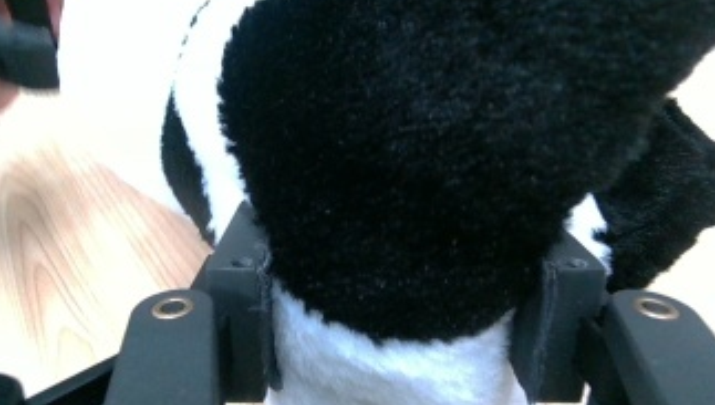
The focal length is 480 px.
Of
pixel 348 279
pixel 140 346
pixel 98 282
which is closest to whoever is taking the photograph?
pixel 140 346

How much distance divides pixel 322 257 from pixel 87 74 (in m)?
0.12

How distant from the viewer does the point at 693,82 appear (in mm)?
264

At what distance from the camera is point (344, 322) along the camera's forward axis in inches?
3.30

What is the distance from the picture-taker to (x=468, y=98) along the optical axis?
0.07 meters

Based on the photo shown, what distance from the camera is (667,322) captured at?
0.07 metres

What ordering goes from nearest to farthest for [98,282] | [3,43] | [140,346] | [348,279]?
[140,346] < [348,279] < [3,43] < [98,282]

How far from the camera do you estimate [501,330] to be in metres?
0.09

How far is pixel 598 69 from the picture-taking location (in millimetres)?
59

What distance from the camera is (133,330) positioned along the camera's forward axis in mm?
64

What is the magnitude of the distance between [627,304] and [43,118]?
1.512 ft

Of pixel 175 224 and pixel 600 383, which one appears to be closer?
pixel 600 383

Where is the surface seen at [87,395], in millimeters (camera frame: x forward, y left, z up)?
(63, 36, -26)

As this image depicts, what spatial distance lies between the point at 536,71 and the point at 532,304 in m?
0.04

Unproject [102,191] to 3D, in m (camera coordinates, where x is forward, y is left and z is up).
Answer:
(0.322, 0.173, 0.008)

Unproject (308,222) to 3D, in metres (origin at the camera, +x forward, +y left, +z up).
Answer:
(0.081, 0.008, -0.003)

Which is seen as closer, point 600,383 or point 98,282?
point 600,383

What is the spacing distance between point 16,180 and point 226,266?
0.37m

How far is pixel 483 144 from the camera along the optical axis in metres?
0.07

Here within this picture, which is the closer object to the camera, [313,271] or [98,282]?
[313,271]

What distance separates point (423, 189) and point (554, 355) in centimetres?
3.5

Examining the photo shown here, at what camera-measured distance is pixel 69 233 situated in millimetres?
303

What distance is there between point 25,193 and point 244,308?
0.35 m
